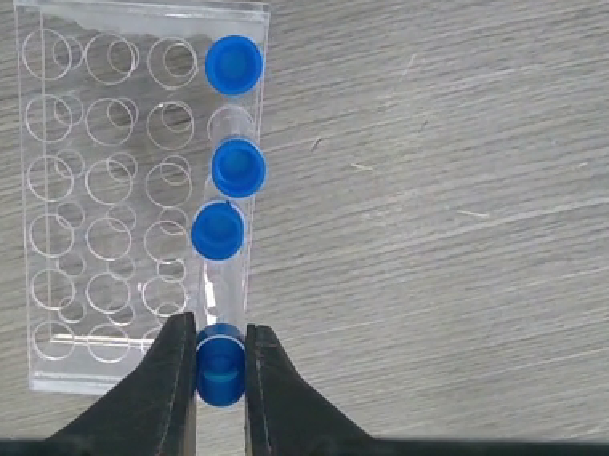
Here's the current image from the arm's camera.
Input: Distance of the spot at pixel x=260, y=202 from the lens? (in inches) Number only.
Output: 9.3
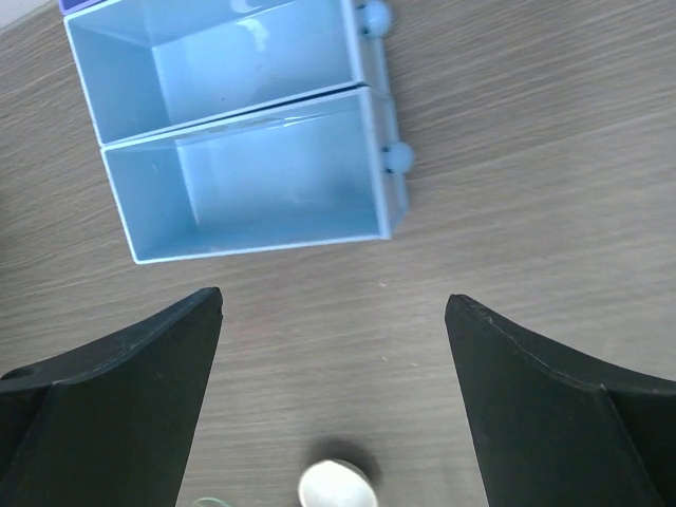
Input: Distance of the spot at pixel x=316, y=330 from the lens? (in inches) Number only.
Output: 12.5
